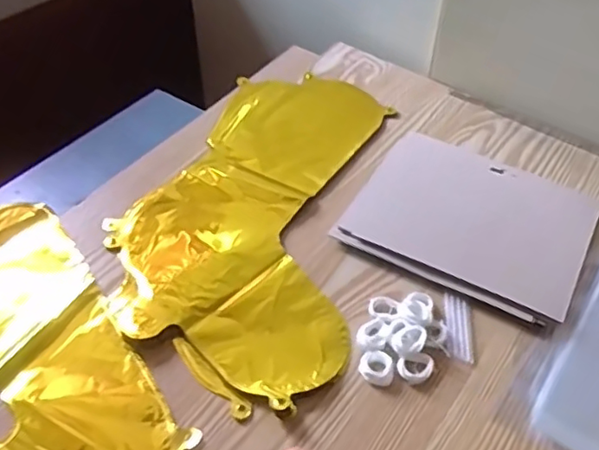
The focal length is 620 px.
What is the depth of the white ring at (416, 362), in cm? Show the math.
Endpoints: (396, 366), (434, 366)
Actual size ≈ 3.0 cm
Apparent size = 434 - 396 = 38 px
Depth = focal length * actual size / apparent size = 620 * 3.0 / 38 = 48.9 cm
